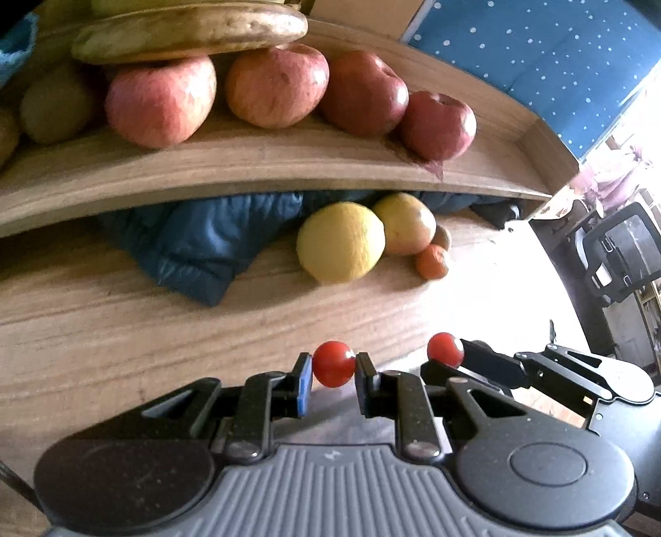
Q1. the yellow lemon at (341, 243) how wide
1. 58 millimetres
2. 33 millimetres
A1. 1

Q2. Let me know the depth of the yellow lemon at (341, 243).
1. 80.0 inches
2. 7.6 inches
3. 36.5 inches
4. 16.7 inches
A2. 2

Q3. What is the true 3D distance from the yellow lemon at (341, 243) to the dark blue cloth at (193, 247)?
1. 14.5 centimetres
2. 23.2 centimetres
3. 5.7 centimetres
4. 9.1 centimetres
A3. 4

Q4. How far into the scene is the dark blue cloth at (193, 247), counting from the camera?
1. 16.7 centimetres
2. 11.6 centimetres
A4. 1

